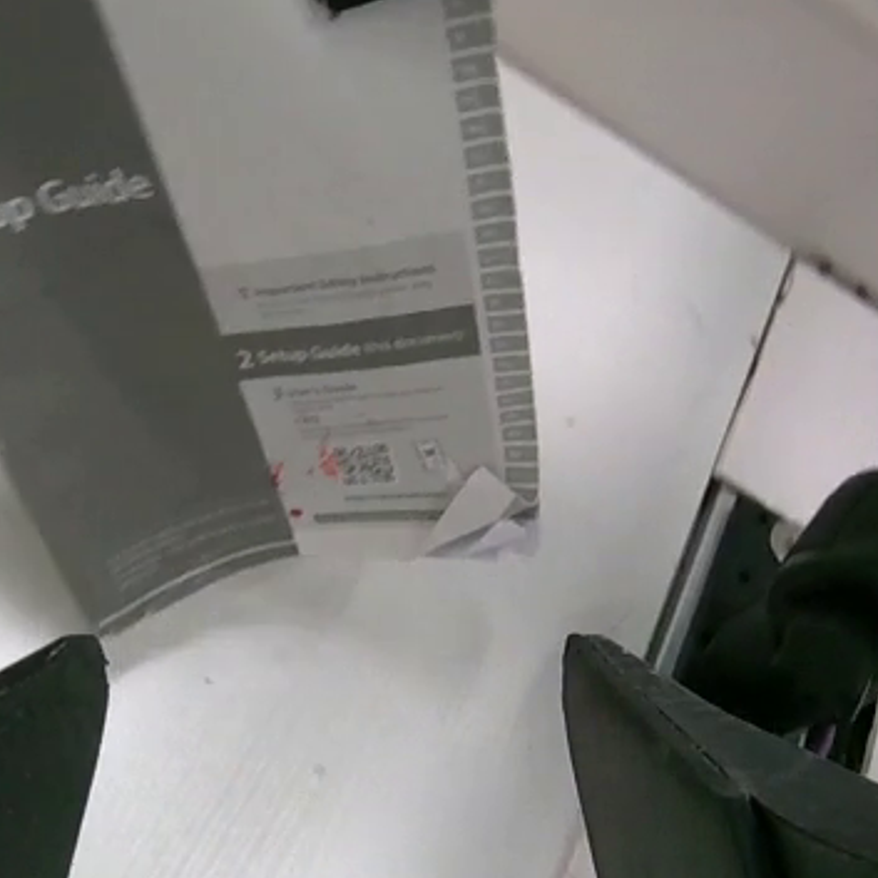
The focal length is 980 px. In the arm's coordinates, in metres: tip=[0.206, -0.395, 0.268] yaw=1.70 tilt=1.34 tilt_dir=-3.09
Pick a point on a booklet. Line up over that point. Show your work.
Booklet: at (185, 262)
Going straight down, the gripper lands at: (155, 866)
Gap right in the image ≈ -0.021 m (measured in the arm's xy plane; from this camera angle, the point appears right of the landing spot)
Gap up in the image ≈ 0.152 m
Image right, in the arm's axes = (cos(yaw), sin(yaw)) = (cos(1.70), sin(1.70)) = (-0.129, 0.992)
Image up, in the arm's axes = (-sin(yaw), cos(yaw)) = (-0.992, -0.129)
Move = gap right * image right + gap up * image up = -0.021 * (-0.129, 0.992) + 0.152 * (-0.992, -0.129) = (-0.148, -0.040) m
Target = tip + move = (0.206, -0.395) + (-0.148, -0.040) = (0.058, -0.435) m
Length of the move = sqrt((-0.148)^2 + (-0.040)^2) = 0.153 m
Lined up before the move (within 0.02 m)? 0.153 >= 0.02, so no
